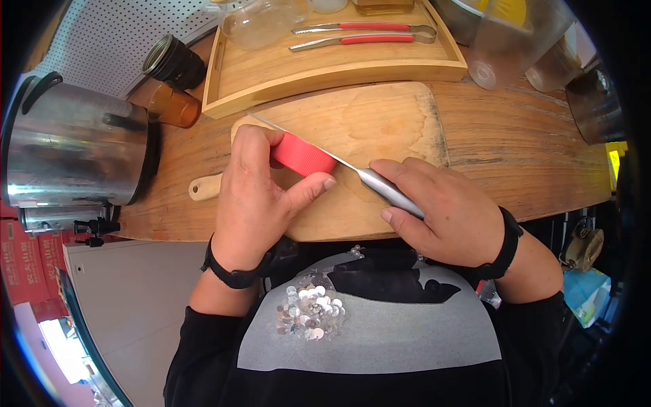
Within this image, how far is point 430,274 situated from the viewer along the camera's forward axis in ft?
0.615

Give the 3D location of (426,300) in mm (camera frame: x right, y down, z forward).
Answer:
(102, 88, 155)

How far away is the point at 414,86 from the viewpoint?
0.206 m

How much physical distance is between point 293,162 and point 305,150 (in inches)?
0.65

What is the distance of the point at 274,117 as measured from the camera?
10.01 inches

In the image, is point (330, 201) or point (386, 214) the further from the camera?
point (330, 201)

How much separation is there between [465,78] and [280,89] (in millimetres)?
266

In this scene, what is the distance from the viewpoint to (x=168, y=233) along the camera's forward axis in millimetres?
332

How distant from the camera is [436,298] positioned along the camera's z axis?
0.497 feet

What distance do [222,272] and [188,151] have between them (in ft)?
0.792

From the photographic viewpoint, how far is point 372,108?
22.1cm

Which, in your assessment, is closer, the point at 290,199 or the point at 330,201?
the point at 290,199

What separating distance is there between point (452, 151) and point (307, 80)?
20.3 cm

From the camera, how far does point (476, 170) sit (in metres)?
0.204

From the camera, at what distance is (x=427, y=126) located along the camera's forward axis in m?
0.205

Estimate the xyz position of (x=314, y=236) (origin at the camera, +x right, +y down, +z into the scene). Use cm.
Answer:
(0.1, 3.8, 24.3)

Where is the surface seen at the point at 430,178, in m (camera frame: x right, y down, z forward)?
(0.092, -0.020, 0.146)

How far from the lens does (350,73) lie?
0.215m

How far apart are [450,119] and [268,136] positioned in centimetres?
22.4

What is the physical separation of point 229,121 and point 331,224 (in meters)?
0.222
